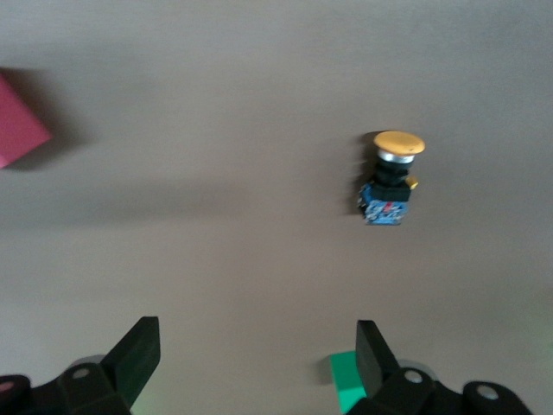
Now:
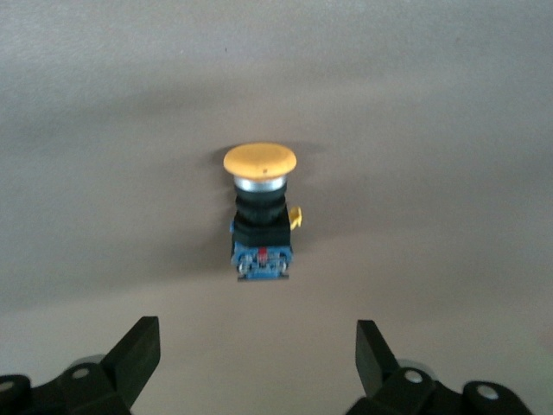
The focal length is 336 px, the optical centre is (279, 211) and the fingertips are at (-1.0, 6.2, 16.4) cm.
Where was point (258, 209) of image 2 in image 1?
[392, 175]
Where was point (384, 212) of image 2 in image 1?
[463, 185]
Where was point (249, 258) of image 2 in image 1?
[379, 209]
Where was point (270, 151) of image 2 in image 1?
[407, 138]
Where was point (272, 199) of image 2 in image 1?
[403, 169]
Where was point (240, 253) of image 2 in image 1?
[375, 204]
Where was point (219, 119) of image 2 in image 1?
[372, 113]
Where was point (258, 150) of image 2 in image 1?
[399, 136]
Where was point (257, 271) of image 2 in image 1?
[381, 218]
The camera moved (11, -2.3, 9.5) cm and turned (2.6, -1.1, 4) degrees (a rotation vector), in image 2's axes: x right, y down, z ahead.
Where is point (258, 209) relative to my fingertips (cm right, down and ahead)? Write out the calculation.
Same point in image 1: (392, 175)
Lens distortion: small
With the camera's turn undone = (392, 175) rotated by (-2.6, 1.1, -4) degrees = (396, 182)
Shift in x = 396 - 258 = 138 px
Pixels from centre = 396 - 279 = 117 px
Depth = (focal length * move right - pixels from centre * move ahead) / shift = (336 * 11 - 117 * 9.5) / 138 = (3696 - 1111.5) / 138 = 2584.5 / 138 = 18.7 cm
Right of the camera = (x - centre x) * depth / focal length = (258 - 279) * 18.7 / 336 = -1.2 cm
Down from the camera = (y - centre y) * depth / focal length = (209 - 211) * 18.7 / 336 = -0.1 cm
Offset = (right, down, depth) - fingertips = (-1.2, -0.1, 18.7) - (-1.0, 6.2, 16.4) = (-0.2, -6.3, 2.3) cm
Between the fingers? no
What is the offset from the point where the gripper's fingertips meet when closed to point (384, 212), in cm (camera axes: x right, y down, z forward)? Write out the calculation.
Same point in image 1: (463, 185)
Lens distortion: small
With the camera's turn undone = (463, 185) rotated by (-2.6, 1.1, -4) degrees = (469, 187)
Shift in x = 469 - 384 = 85 px
Pixels from centre = 469 - 279 = 190 px
Depth = (focal length * move right - pixels from centre * move ahead) / shift = (336 * 11 - 190 * 9.5) / 85 = (3696 - 1805) / 85 = 1891 / 85 = 22.2 cm
Right of the camera = (x - centre x) * depth / focal length = (384 - 279) * 22.2 / 336 = 6.9 cm
Down from the camera = (y - centre y) * depth / focal length = (212 - 211) * 22.2 / 336 = 0.1 cm
Offset = (right, down, depth) - fingertips = (6.9, 0.1, 22.2) - (-1.0, 6.2, 16.4) = (7.9, -6.1, 5.8) cm
Between the fingers? no
